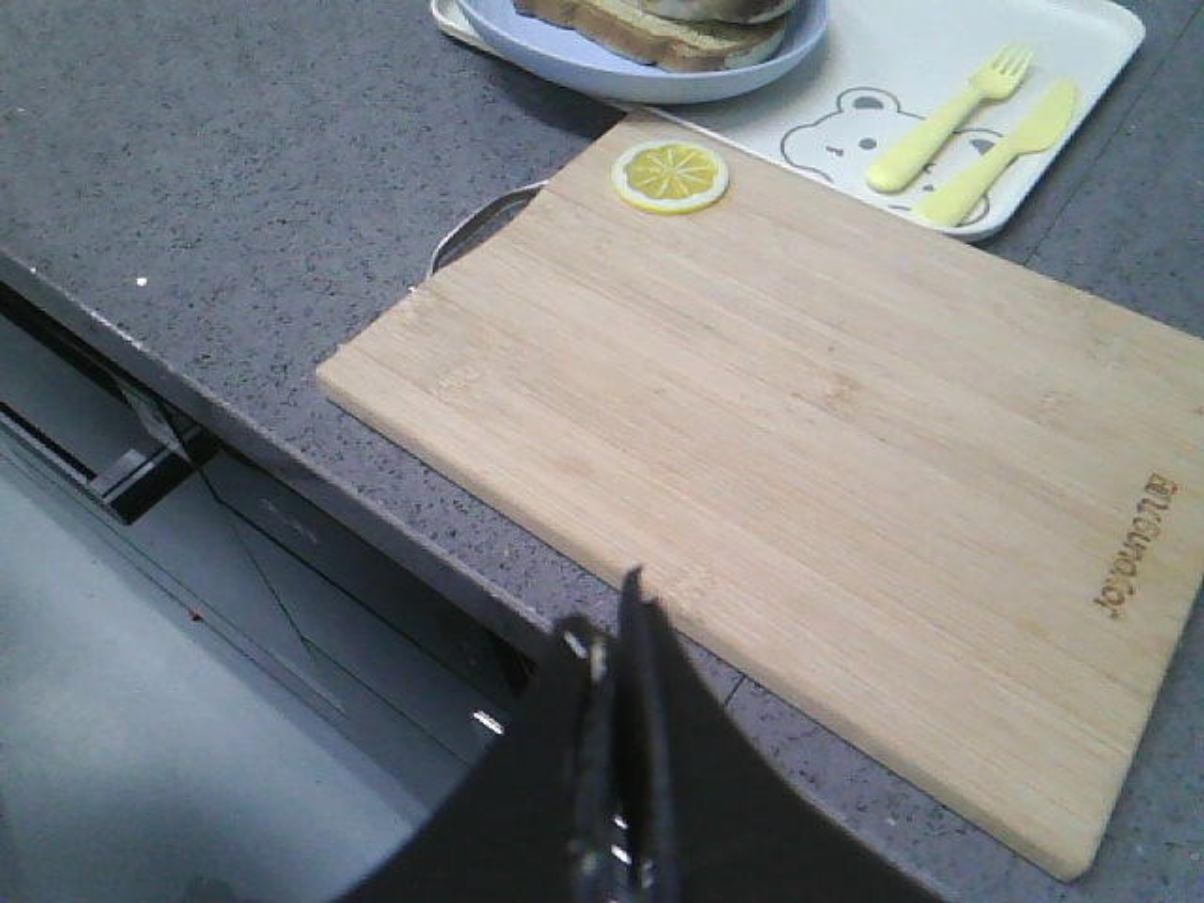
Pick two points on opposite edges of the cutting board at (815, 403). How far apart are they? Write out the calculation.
Physical size ≈ 32.1 cm
Opposite edges: (523, 211), (1177, 640)
Apparent size = √((1177 − 523)² + (640 − 211)²) = 782 px
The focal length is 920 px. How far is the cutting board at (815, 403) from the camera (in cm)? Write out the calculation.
Depth = focal length × physical size ÷ apparent size = 920 × 32.1 ÷ 782 = 37.8 cm
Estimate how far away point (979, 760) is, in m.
0.291
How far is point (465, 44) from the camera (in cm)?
57.1
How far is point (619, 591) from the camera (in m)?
0.343
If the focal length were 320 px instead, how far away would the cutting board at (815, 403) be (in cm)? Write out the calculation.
Depth = focal length × physical size ÷ apparent size = 320 × 32.1 ÷ 782 = 13.1 cm
